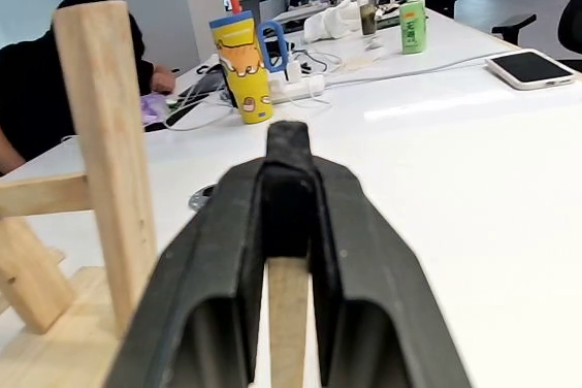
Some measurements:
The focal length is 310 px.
Prompt: To pick up the yellow cup near (243, 64), how wide is it across?
Response: 7.4 cm, roughly.

Prompt: depth check: the stick near (288, 305) vs the phone near (529, 68), which is farther
Response: I'd go with the phone.

Prompt: how far apart the phone near (529, 68) and the yellow cup near (243, 64)
Response: Best guess: 48.6 cm.

Prompt: Can you estimate how long the yellow cup near (243, 64) is?
Response: About 20.4 cm, I think.

